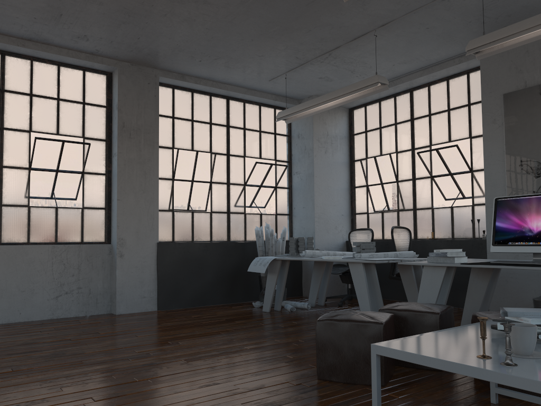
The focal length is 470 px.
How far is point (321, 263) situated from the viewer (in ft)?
20.7

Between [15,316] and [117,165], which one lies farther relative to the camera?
[117,165]

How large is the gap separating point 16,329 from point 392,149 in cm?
563

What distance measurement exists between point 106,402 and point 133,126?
4.24 meters

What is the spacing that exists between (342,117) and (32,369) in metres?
6.14

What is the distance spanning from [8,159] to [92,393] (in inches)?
149

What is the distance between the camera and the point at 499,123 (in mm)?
5625

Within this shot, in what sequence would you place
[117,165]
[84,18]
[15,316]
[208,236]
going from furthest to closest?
[208,236] > [117,165] > [15,316] > [84,18]

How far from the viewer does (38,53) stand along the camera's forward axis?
5.58m

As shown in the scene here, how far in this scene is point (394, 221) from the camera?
7258 mm

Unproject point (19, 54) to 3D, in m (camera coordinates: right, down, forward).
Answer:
(-3.00, -1.93, 5.60)

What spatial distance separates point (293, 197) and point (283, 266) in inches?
86.3

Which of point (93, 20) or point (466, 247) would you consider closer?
point (93, 20)

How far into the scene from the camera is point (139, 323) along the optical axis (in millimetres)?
5201

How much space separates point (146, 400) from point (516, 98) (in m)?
5.13

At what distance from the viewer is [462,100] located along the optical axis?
20.9ft

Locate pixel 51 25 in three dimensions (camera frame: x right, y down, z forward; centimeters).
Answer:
(-238, -207, 508)

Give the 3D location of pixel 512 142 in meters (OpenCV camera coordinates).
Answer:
(2.83, -0.86, 5.48)

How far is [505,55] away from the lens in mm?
5588

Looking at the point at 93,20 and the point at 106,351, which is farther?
the point at 93,20

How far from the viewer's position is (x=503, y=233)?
12.8 ft

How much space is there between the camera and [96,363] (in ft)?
11.5

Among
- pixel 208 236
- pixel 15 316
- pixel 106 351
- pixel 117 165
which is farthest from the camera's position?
pixel 208 236
